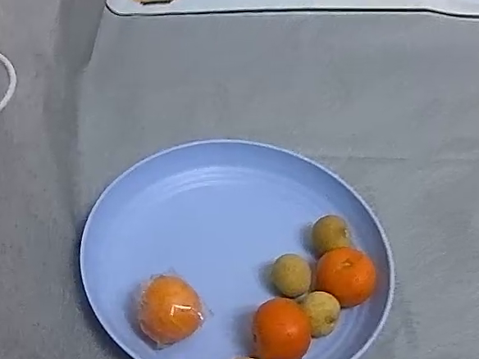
Which side of the orange fruit at pixel (346, 273) do I nudge, left or right, so it ends up farther from the middle of the image? Format: JSON
Answer: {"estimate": "left"}
Which direction of camera yaw, right or left, would bring the orange fruit at pixel (346, 273) closer to the middle of the image? Format: JSON
Answer: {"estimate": "right"}
